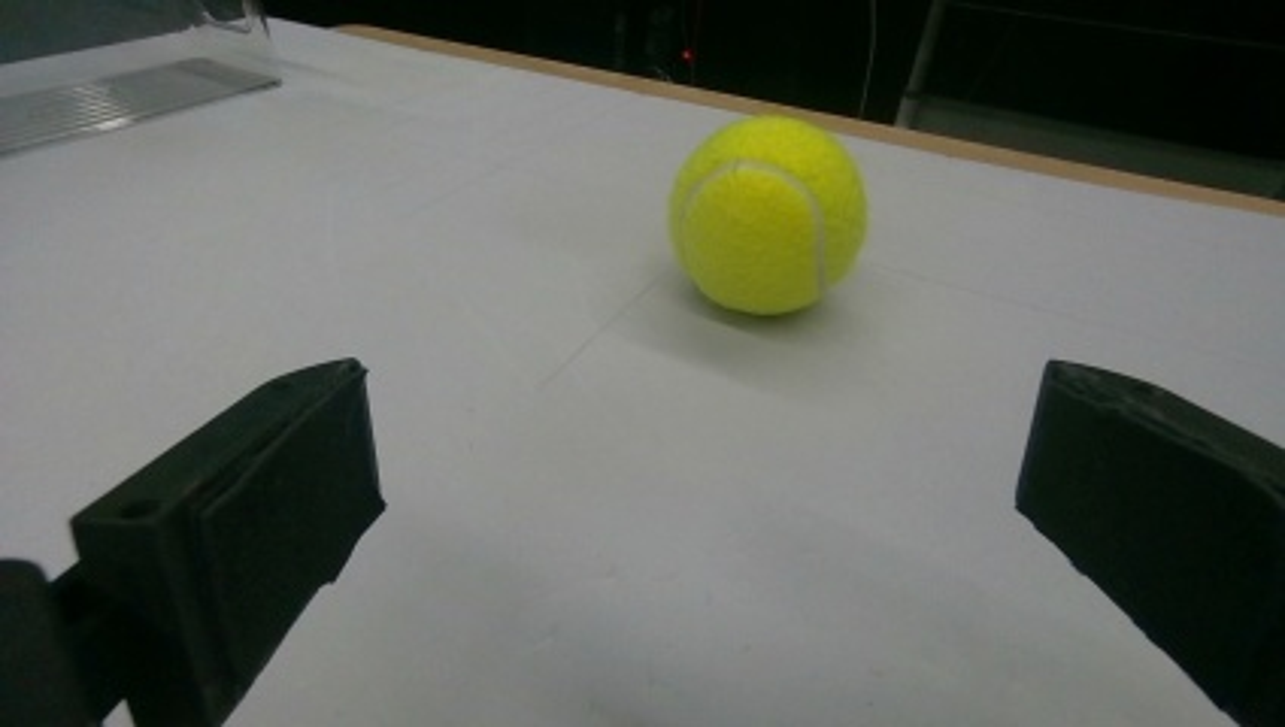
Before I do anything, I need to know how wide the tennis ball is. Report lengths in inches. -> 2.4 in.
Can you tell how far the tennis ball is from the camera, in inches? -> 7.8 in.
